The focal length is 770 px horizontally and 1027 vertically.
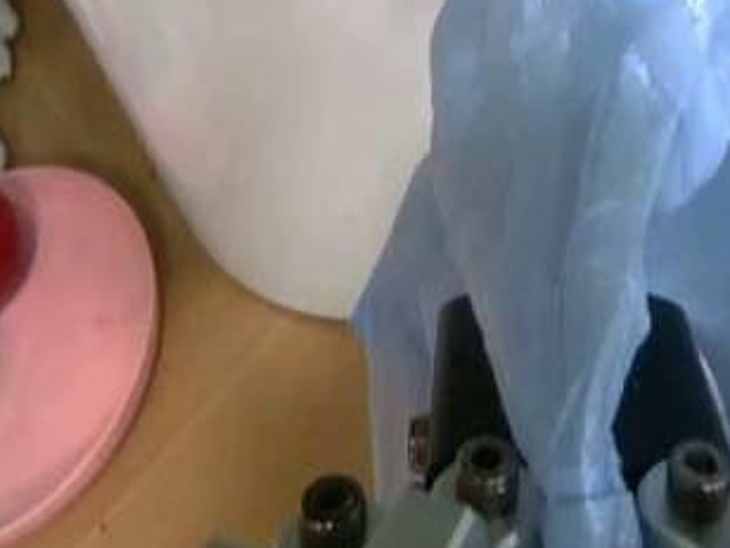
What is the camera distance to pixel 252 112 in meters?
0.39

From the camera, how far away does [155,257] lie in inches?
22.55

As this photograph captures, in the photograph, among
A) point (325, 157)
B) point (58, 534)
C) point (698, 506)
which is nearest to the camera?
point (698, 506)

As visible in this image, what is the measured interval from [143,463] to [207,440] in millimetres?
41

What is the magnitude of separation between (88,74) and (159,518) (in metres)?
0.29

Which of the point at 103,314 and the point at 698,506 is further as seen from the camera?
the point at 103,314

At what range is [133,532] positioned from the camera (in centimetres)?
49.8

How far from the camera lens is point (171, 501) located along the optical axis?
0.50 metres

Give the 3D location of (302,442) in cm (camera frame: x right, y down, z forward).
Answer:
(-3.8, 8.1, 50.0)

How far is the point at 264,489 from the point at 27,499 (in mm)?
142

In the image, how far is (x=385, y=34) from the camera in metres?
0.35

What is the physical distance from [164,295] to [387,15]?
282 mm

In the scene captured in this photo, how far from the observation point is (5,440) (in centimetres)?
52.5

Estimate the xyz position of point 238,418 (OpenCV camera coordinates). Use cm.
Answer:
(-8.0, 7.1, 51.5)

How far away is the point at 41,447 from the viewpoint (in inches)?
20.23

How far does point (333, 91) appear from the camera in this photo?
0.37 meters

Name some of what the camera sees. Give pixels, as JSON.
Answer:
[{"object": "crinkly blue liner", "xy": [610, 300]}]

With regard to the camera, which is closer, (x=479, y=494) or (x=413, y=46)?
(x=479, y=494)
